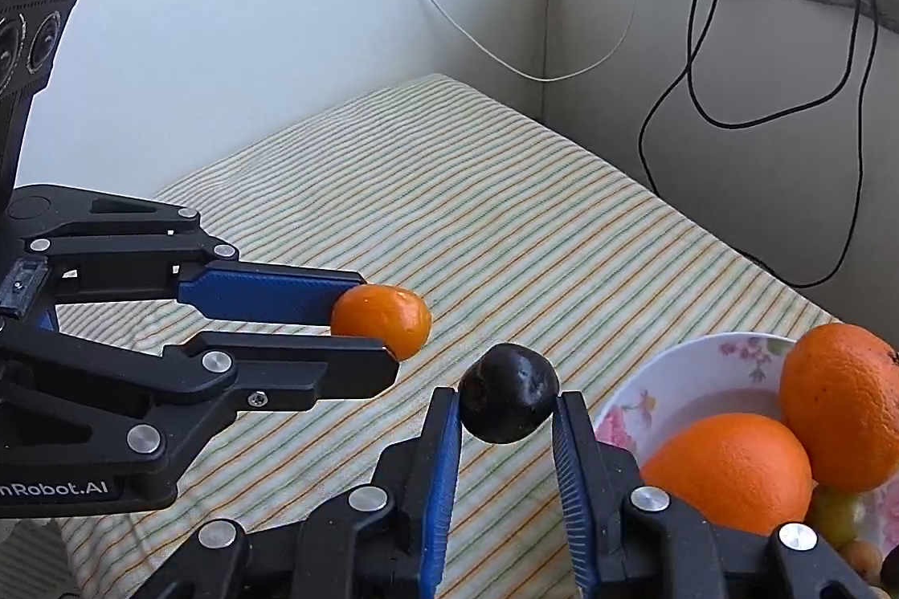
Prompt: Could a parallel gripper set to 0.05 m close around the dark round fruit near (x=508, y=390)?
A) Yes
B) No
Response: A

